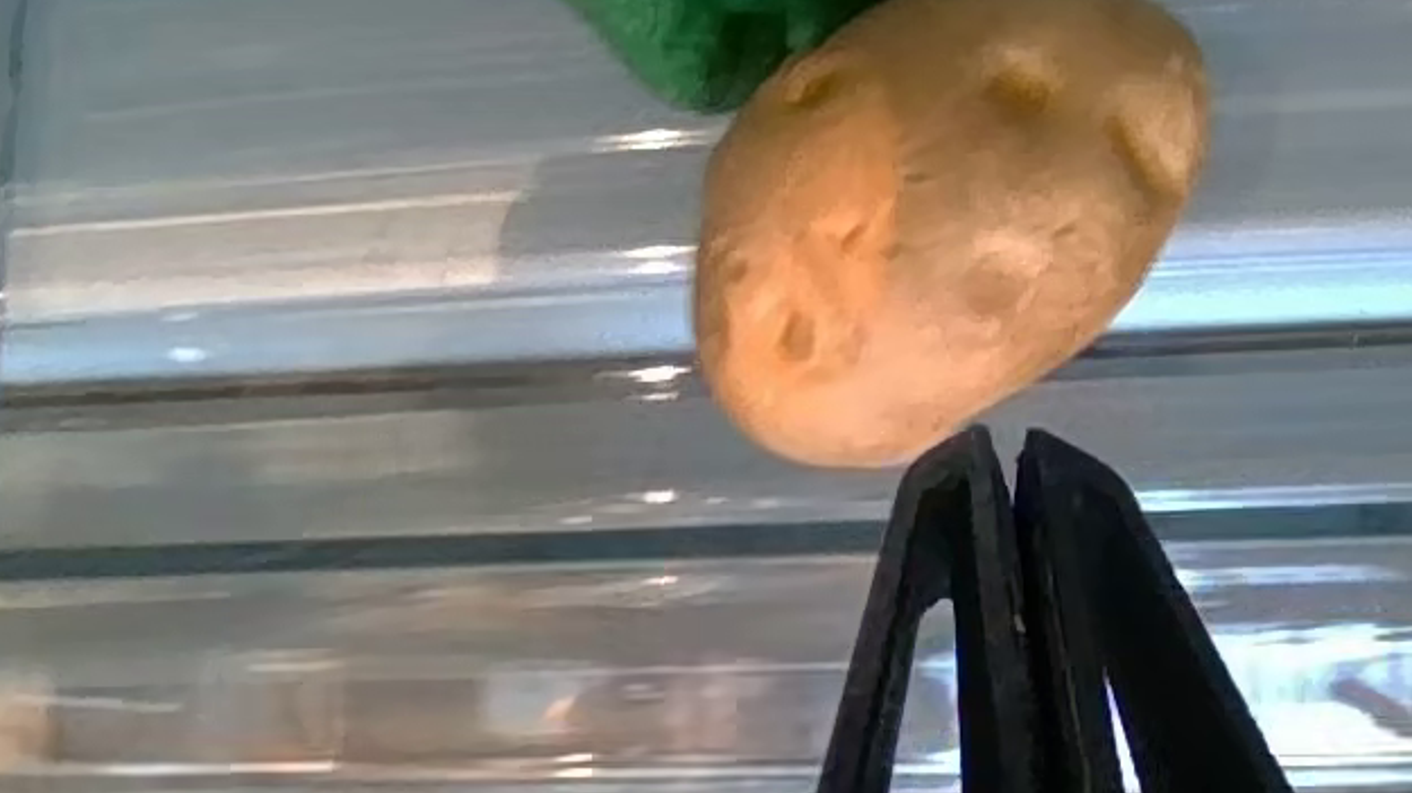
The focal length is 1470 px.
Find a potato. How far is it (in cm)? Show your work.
Pixel: (956, 163)
Edges: (835, 36), (1052, 366)
Apparent size = sqrt((1052 - 835)^2 + (366 - 36)^2) = 395 px
Real size ≈ 6.3 cm
Distance from the camera = focal length * real size / apparent size = 1470 * 6.3 / 395 = 23.4 cm
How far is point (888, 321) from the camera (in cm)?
22.6
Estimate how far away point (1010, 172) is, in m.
0.222
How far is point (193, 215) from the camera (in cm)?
30.1
